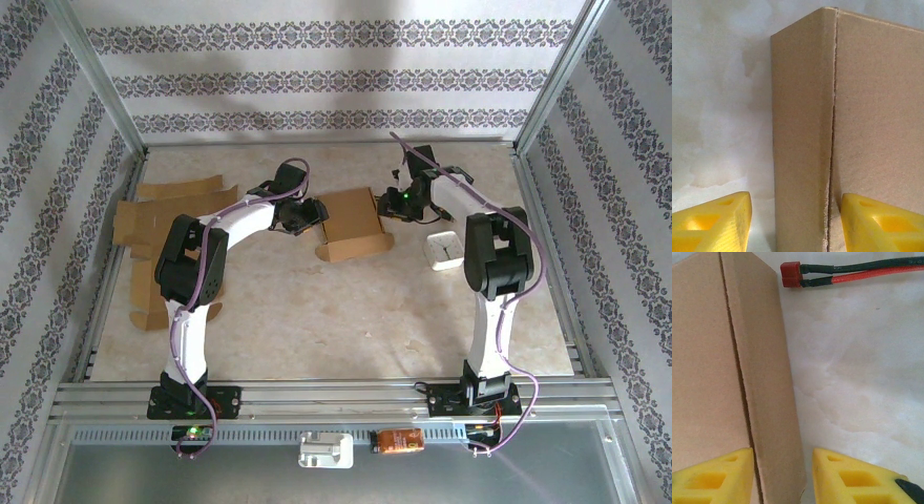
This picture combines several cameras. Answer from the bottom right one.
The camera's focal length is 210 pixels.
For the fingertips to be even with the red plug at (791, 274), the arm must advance 7 cm.
